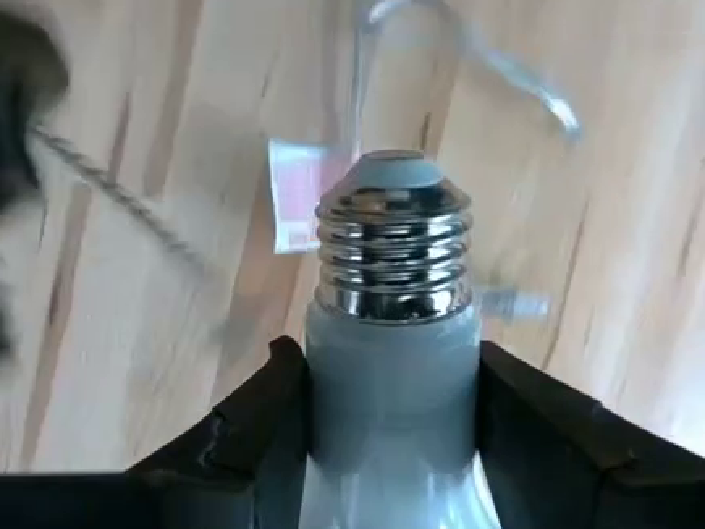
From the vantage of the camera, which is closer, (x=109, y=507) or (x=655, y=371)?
(x=109, y=507)

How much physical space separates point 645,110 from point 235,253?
0.759ft

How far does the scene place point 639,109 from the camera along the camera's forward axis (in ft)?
0.940

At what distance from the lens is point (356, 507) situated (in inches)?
3.50

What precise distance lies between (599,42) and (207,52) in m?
0.201

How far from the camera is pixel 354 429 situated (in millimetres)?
86

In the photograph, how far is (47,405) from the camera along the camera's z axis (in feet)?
0.853

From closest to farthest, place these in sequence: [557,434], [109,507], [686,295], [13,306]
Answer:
[109,507]
[557,434]
[13,306]
[686,295]

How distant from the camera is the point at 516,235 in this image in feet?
0.932

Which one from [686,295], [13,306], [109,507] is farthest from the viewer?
[686,295]

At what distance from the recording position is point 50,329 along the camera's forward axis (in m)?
0.256

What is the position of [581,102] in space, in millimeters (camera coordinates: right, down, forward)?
(121, -85, 281)

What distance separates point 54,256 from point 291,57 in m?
0.151

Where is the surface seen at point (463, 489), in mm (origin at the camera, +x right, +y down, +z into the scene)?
(19, 39, 91)

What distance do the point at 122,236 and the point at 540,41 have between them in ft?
0.768

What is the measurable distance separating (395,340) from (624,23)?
278mm

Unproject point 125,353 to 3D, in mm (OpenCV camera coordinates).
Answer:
(-115, 45, 263)

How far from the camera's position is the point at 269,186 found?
0.264 metres

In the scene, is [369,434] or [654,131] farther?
[654,131]

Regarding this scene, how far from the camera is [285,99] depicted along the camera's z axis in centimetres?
26.0

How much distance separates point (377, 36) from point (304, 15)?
0.037 metres

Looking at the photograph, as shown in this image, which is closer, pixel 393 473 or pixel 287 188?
pixel 393 473

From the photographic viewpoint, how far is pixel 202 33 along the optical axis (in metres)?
0.252
